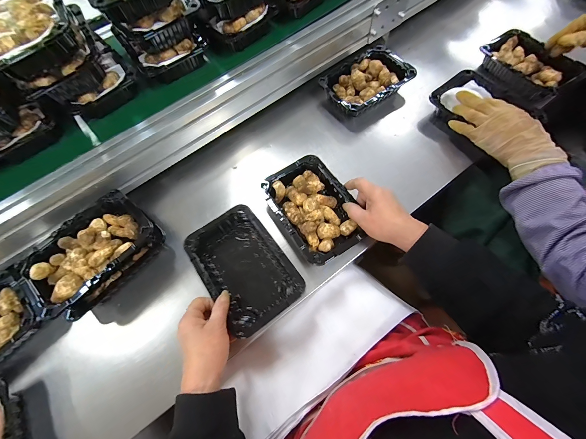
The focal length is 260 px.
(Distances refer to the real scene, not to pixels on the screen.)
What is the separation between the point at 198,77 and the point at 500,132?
1.820 feet

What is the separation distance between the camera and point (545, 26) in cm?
68.1

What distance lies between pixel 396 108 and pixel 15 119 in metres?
0.671

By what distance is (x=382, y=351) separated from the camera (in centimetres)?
39.5

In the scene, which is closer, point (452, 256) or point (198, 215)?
point (452, 256)

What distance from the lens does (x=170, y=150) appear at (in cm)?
49.0

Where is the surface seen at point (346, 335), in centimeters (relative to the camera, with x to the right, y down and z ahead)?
(8.4, 18.5, 41.8)

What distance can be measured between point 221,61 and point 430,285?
0.531m

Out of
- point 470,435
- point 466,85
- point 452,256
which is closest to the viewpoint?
point 470,435

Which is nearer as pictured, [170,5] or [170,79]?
[170,5]

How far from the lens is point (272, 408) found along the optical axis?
1.249 feet

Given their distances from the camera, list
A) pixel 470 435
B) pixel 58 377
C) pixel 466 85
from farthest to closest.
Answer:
pixel 466 85
pixel 58 377
pixel 470 435

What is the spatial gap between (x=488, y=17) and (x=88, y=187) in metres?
1.083

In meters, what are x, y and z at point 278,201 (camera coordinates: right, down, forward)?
(-0.027, -0.033, 0.486)

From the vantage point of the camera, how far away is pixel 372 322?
417mm

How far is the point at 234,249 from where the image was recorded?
0.461m

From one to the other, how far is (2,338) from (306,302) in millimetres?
466

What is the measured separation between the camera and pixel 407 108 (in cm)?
57.5

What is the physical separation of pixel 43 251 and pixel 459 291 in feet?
2.010

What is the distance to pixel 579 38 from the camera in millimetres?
489

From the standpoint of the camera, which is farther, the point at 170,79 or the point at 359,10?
the point at 359,10

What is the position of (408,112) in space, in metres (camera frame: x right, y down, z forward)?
(0.249, -0.231, 0.567)

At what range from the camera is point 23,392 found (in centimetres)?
40.1
